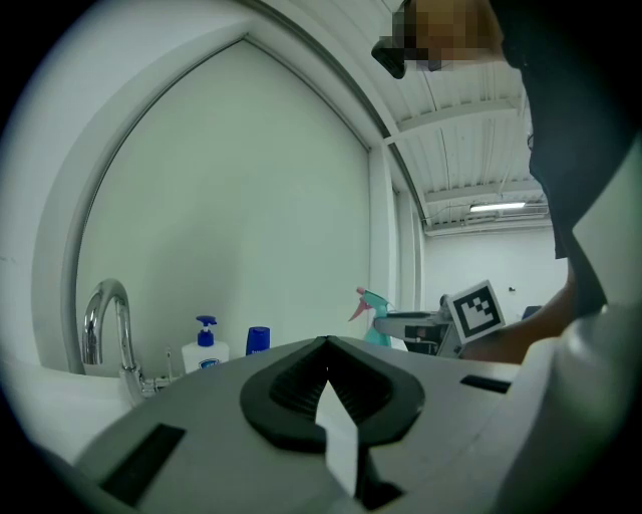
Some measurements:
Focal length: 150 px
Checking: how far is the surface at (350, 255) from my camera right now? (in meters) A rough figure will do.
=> 1.01 meters
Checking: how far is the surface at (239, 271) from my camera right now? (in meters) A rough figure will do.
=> 0.47 meters
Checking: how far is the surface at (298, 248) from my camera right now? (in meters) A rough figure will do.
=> 0.67 meters
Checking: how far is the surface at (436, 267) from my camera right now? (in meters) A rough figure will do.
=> 3.26 meters
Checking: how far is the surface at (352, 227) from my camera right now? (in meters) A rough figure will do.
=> 1.06 meters
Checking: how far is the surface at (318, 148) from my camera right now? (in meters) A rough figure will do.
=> 0.83 meters
